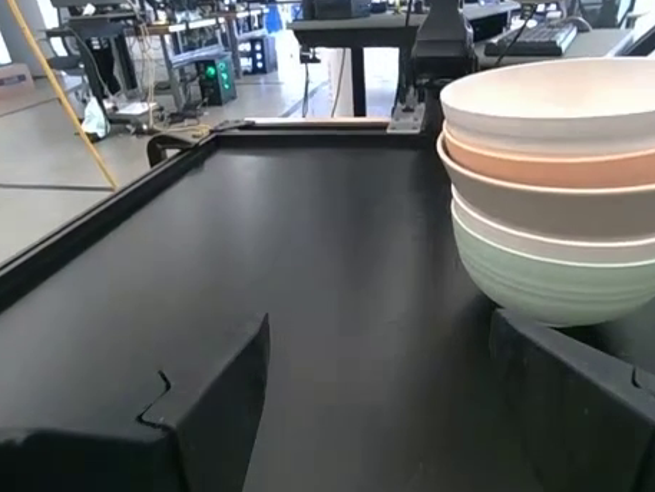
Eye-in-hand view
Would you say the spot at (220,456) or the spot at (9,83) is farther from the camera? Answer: the spot at (9,83)
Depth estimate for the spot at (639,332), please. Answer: approx. 12.1 in
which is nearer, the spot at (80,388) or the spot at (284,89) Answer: the spot at (80,388)
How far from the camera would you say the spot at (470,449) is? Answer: approx. 9.5 in
